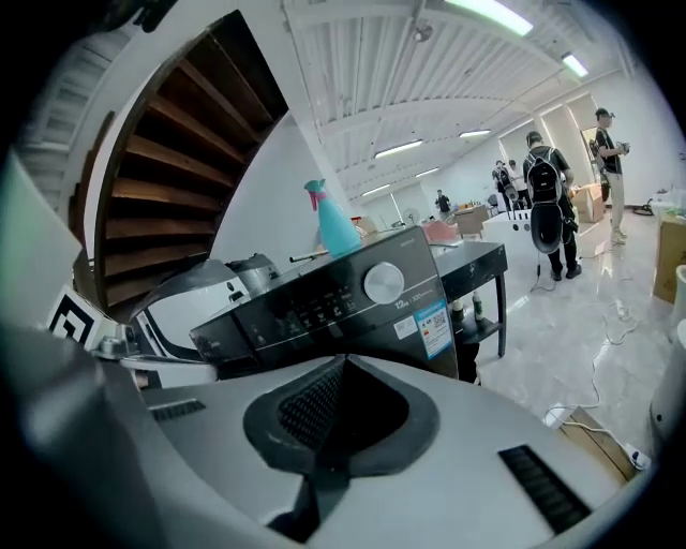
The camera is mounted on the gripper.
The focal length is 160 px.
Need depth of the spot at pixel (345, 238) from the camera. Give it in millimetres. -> 349 millimetres
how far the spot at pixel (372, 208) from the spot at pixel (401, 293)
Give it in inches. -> 241.9 inches
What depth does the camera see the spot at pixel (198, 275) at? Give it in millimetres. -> 554 millimetres
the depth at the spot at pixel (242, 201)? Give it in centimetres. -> 146.6 centimetres
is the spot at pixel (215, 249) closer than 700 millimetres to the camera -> nope
